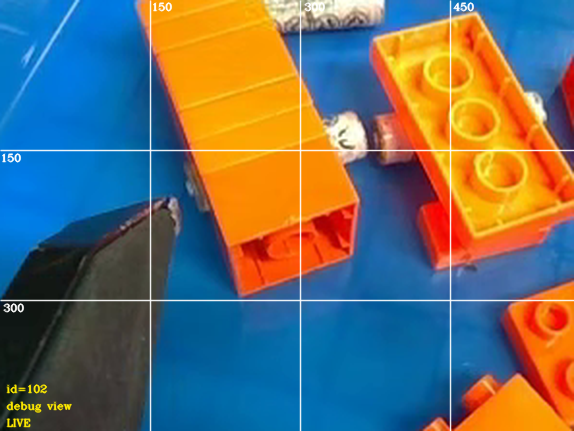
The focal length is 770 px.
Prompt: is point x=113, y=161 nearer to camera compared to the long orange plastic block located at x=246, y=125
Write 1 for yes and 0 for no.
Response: 0

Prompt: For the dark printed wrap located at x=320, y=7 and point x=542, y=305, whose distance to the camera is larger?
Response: the dark printed wrap located at x=320, y=7

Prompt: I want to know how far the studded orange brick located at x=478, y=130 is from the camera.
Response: 17.0 cm

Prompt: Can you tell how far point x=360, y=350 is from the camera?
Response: 16.9 cm

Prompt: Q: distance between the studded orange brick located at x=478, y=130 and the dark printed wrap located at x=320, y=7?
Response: 5.8 cm

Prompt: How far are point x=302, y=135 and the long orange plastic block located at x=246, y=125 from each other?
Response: 1.2 cm

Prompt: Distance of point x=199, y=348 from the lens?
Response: 16.9 cm

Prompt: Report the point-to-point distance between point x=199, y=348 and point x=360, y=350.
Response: 3.5 cm

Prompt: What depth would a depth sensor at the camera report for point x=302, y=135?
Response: 16.3 cm

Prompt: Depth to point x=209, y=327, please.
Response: 17.1 cm

